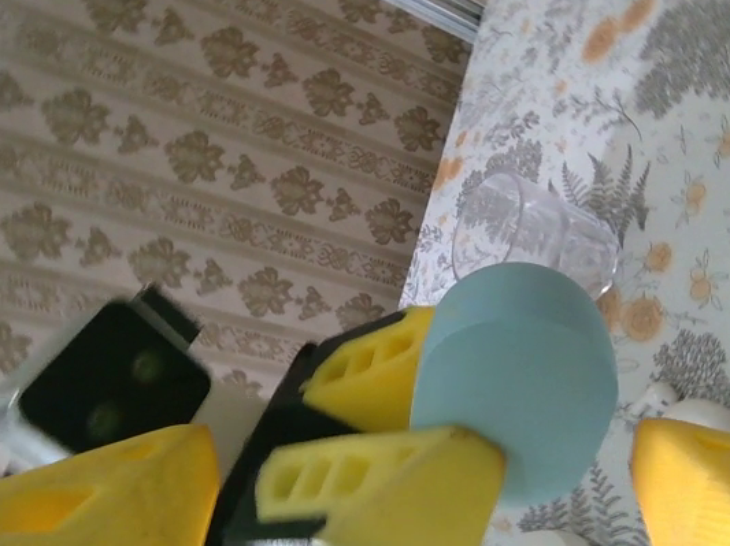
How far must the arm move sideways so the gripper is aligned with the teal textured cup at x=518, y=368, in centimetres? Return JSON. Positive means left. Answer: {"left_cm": -1.8}
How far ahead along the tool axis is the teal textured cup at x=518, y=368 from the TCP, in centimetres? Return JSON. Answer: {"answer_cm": 1.1}
